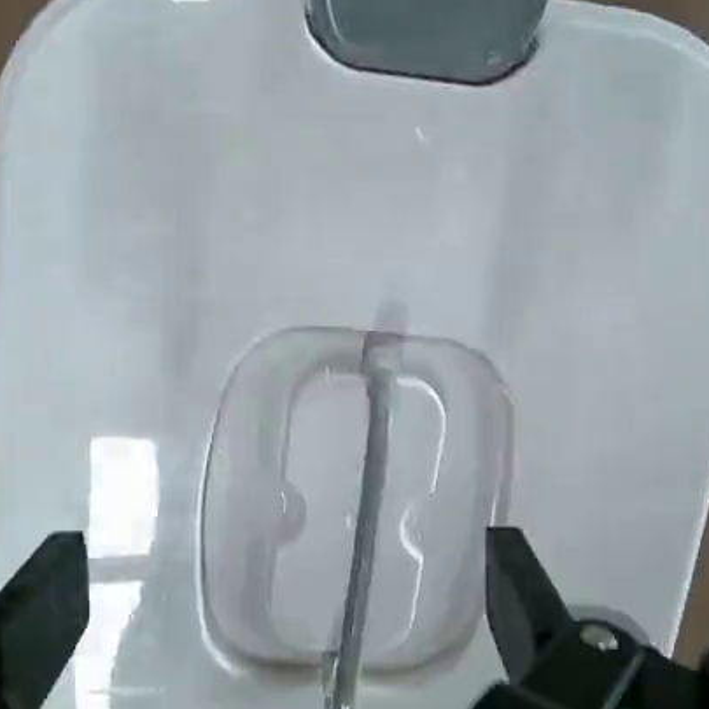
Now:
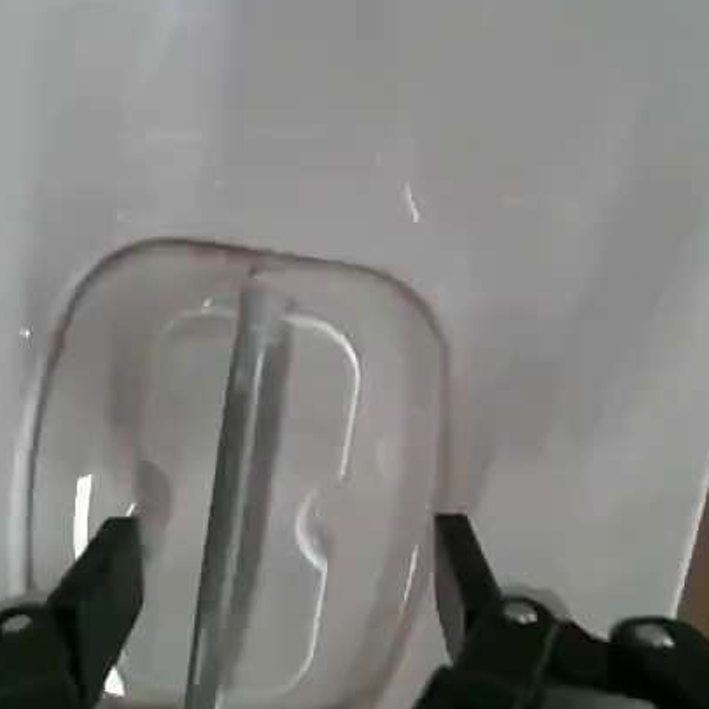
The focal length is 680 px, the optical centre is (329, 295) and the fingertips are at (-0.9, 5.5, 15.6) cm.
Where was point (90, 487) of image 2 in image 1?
[246, 509]
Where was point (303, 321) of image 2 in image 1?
[406, 381]
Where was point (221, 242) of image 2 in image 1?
[341, 327]
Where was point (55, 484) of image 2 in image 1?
[219, 507]
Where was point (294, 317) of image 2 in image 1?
[400, 379]
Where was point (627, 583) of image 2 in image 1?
[644, 575]
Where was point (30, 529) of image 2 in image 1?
[203, 542]
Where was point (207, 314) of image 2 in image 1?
[328, 377]
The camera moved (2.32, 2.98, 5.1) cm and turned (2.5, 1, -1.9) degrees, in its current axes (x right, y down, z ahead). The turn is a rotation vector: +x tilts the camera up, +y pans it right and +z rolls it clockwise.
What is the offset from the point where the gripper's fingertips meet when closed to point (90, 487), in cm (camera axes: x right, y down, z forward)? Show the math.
Same point in image 1: (246, 509)
Lens distortion: small
With the camera's turn undone = (246, 509) rotated by (-2.5, -1, 1.9) degrees = (225, 540)
Shift in x = 225 - 90 = 135 px
Pixels from centre = 225 - 329 = -104 px
Depth = (focal length · move right - pixels from centre · move ahead) / shift = (680 · 2.32 - (-104) · 5.1) / 135 = (1577.6 - (-530.4)) / 135 = 2108 / 135 = 15.6 cm
Right of the camera = (x - centre x) · depth / focal length = (90 - 329) · 15.6 / 680 = -5.5 cm
Down from the camera = (y - centre y) · depth / focal length = (487 - 295) · 15.6 / 680 = 4.4 cm
From the fingertips = (right, down, depth) - fingertips = (-5.5, 4.4, 15.6) - (-0.9, 5.5, 15.6) = (-4.6, -1.1, 0.0) cm
Is that point where the fingertips would close? maybe
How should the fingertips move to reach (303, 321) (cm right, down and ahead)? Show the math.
Same point in image 1: (406, 381)
Lens distortion: small
With the camera's turn undone = (406, 381) rotated by (-2.5, -1, 1.9) degrees = (391, 413)
Shift in y = 413 - 321 = 92 px
Pixels from centre = 413 - 295 = 118 px
Depth = (focal length · move down - pixels from centre · move ahead) / shift = (680 · 2.98 - 118 · 5.1) / 92 = (2026.4 - 601.8) / 92 = 1424.6 / 92 = 15.5 cm
Right of the camera = (x - centre x) · depth / focal length = (303 - 329) · 15.5 / 680 = -0.6 cm
Down from the camera = (y - centre y) · depth / focal length = (321 - 295) · 15.5 / 680 = 0.6 cm
From the fingertips = (right, down, depth) - fingertips = (-0.6, 0.6, 15.5) - (-0.9, 5.5, 15.6) = (0.3, -4.9, -0.1) cm
Is that point where the fingertips would close? no
